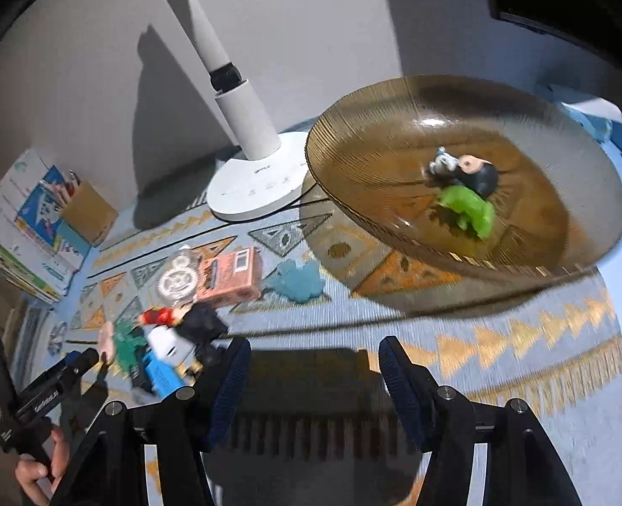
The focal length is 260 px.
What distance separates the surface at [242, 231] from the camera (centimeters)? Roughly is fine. approx. 26 centimeters
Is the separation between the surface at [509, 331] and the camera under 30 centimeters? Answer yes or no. yes
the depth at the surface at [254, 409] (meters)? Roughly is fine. approx. 0.15 meters
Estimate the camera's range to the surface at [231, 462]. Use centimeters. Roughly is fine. approx. 13 centimeters
